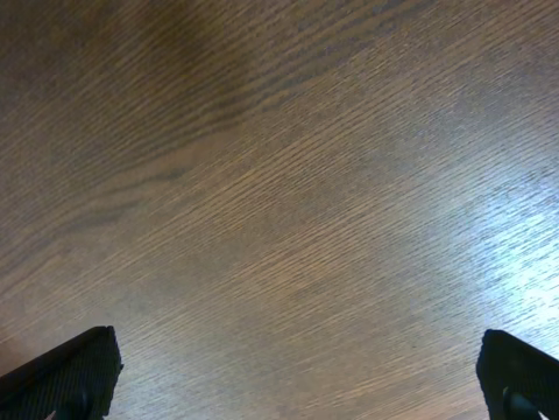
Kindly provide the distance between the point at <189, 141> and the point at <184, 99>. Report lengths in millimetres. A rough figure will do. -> 23mm
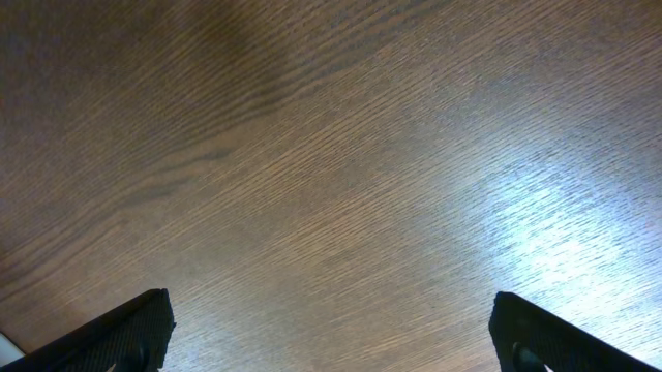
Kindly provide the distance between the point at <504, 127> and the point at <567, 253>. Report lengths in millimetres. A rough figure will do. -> 97mm
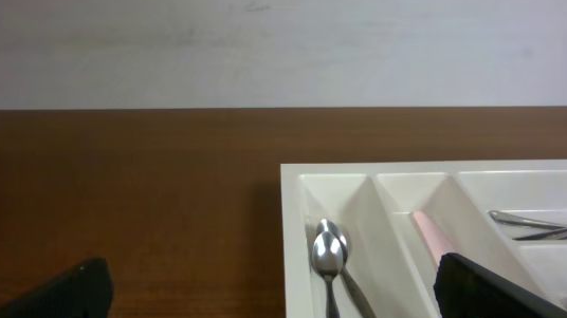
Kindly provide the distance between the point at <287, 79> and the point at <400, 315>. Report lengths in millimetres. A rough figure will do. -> 430mm
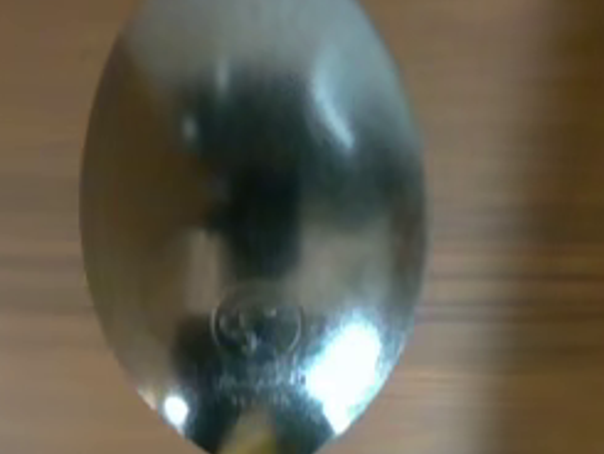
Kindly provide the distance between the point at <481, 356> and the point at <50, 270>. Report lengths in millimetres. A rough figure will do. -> 115mm
